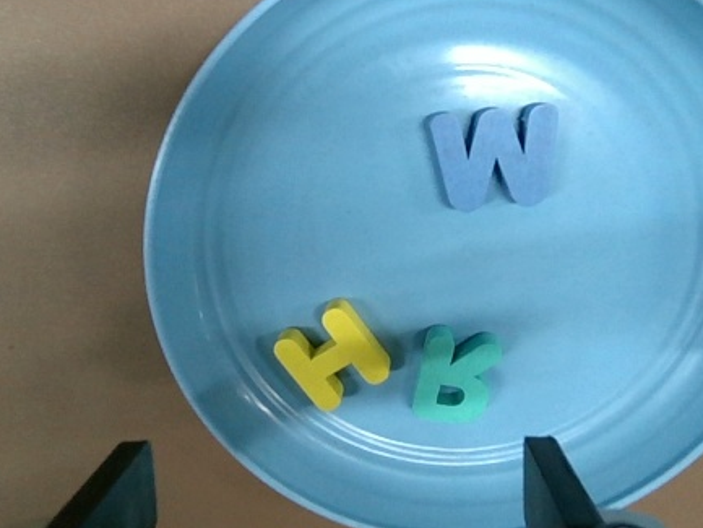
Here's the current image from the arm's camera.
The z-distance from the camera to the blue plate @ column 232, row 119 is 18.4 centimeters.
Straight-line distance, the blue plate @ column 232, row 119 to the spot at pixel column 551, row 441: 12.2 centimeters.
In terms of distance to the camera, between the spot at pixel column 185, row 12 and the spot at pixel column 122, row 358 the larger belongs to the spot at pixel column 122, row 358.
